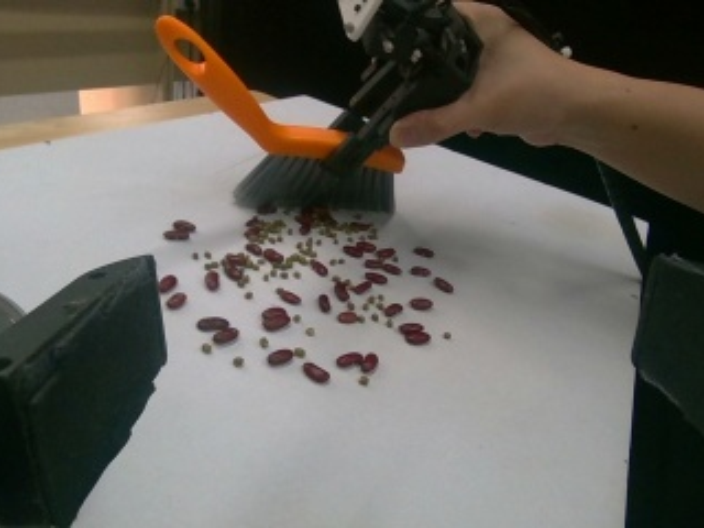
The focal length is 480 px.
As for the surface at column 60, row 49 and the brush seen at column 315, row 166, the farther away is the surface at column 60, row 49.
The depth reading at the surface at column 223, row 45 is 1.50 meters.
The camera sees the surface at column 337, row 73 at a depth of 1.26 meters.
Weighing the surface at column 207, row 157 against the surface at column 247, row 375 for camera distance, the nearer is the surface at column 247, row 375.
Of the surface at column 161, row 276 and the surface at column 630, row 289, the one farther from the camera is the surface at column 630, row 289.
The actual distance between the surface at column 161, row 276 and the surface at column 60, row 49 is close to 1.54 meters.
